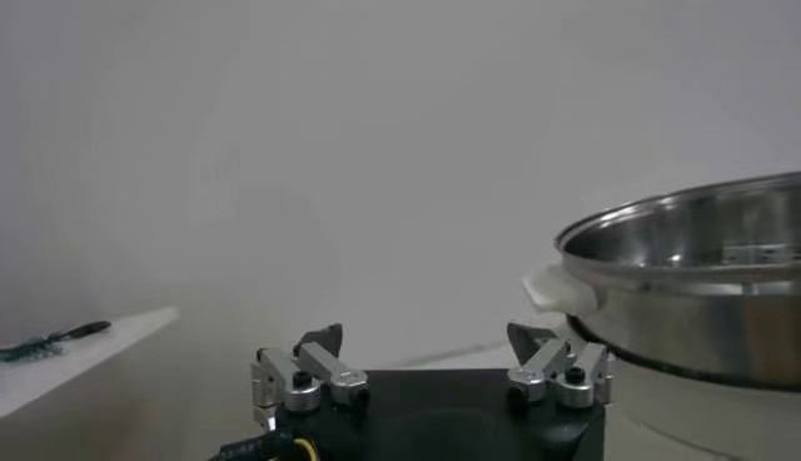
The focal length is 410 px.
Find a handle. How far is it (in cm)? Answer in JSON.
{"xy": [557, 292], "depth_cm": 32.4}
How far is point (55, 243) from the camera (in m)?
0.699
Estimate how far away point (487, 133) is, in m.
0.650
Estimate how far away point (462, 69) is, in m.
0.637
